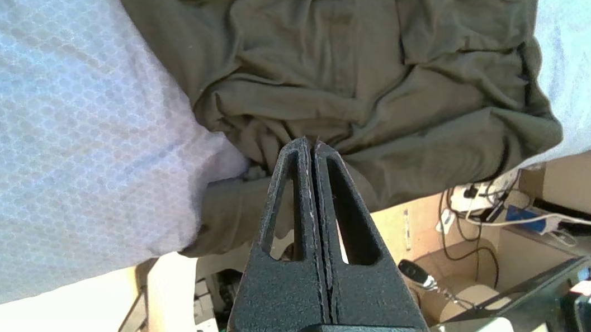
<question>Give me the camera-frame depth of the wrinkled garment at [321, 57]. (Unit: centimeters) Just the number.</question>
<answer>31.2</answer>
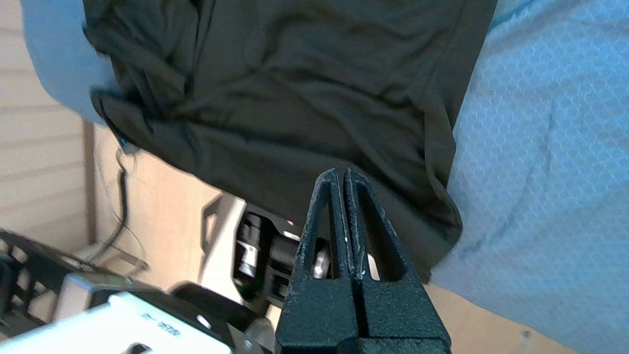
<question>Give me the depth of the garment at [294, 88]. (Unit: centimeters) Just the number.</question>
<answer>31.3</answer>
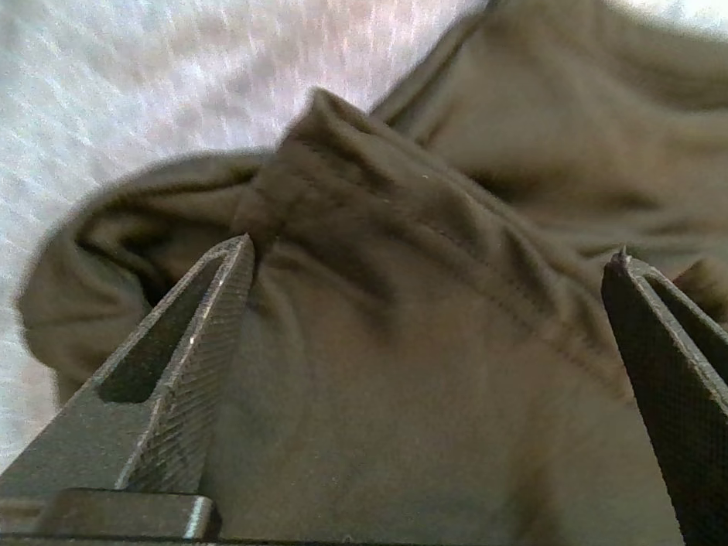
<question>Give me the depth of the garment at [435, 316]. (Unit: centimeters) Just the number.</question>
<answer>14.6</answer>
